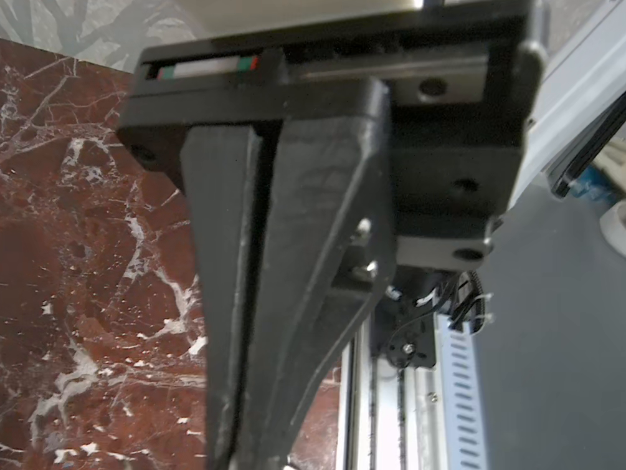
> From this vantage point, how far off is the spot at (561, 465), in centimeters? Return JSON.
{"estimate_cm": 44.4}
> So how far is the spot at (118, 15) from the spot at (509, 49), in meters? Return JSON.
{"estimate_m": 0.713}
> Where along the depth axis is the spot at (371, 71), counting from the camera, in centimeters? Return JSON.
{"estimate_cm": 10.3}
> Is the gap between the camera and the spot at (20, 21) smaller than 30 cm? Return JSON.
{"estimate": false}
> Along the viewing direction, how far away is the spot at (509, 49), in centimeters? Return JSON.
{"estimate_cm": 9.5}
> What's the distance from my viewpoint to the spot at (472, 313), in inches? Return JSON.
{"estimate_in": 21.0}
